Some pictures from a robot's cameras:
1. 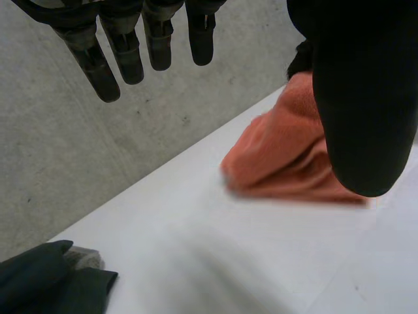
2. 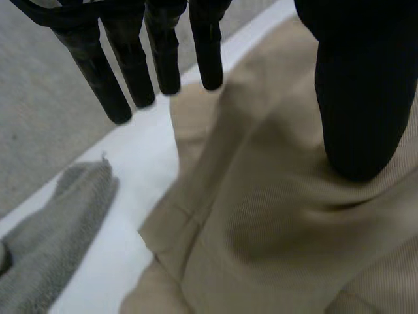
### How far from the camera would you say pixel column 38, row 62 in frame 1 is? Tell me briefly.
Approximately 0.535 metres.

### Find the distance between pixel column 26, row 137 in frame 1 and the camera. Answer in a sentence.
I'd say 0.535 metres.

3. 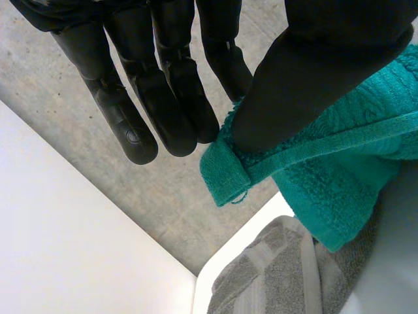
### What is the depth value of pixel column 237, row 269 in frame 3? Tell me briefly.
Somewhere near 0.397 metres.

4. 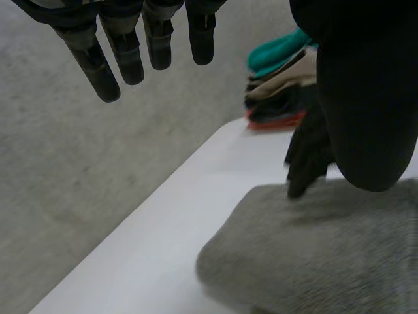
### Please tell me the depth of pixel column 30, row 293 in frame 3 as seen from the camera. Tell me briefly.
About 0.341 metres.

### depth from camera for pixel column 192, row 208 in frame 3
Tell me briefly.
0.659 metres or so.

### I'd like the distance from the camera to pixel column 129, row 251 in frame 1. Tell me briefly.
0.381 metres.

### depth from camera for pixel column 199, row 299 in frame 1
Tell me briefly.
Looks like 0.253 metres.

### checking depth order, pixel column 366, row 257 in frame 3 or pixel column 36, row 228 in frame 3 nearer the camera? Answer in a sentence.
Pixel column 366, row 257 in frame 3 is in front.

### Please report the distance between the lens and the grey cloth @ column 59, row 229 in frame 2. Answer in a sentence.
It's 0.237 metres away.

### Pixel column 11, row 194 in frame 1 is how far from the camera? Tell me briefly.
0.530 metres or so.

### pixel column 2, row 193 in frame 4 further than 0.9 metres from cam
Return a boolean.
False

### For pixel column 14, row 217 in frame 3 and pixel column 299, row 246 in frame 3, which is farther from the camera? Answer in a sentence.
I'd go with pixel column 14, row 217 in frame 3.

